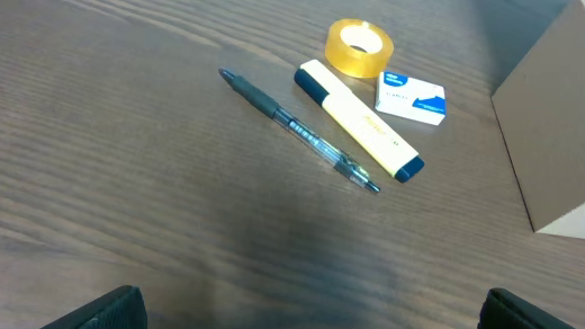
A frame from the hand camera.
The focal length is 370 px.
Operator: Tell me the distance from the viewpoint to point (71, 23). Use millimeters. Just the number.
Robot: 282
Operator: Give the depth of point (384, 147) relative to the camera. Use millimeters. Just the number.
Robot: 248
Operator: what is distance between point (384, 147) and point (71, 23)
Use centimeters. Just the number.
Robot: 24.8
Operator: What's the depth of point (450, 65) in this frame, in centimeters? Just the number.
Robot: 33.6
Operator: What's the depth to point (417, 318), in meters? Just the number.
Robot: 0.197
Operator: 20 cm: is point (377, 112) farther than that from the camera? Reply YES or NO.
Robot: YES
